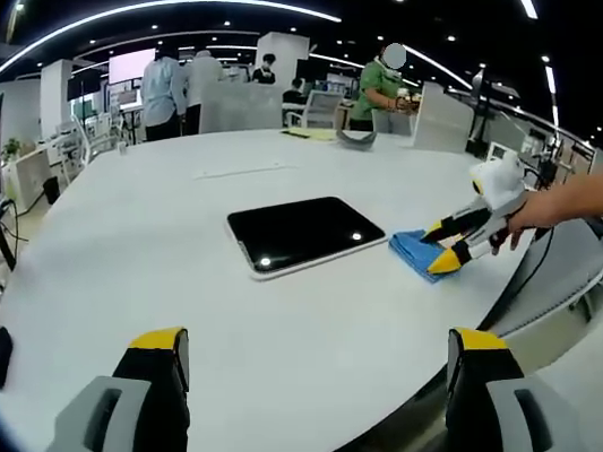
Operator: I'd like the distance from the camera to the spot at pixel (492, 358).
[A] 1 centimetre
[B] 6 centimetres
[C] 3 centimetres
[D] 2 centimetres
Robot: B
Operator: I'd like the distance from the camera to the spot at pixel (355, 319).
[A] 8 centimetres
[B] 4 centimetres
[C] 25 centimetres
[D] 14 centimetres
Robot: C
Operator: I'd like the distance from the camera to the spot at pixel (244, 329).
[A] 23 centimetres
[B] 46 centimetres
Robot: A
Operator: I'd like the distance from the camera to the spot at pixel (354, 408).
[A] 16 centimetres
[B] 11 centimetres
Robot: A
